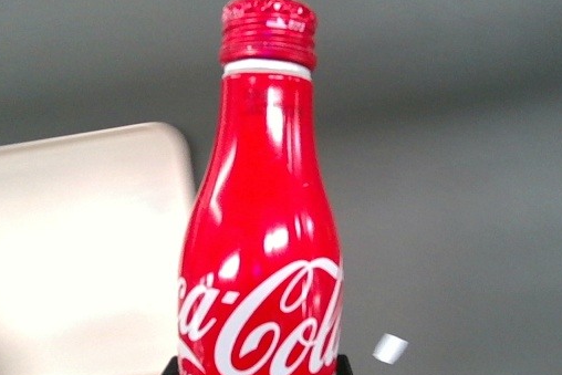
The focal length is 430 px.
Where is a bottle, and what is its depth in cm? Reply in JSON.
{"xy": [261, 257], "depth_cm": 10.4}
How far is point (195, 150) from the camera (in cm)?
43.8
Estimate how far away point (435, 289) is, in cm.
44.0
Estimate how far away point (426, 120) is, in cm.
43.2
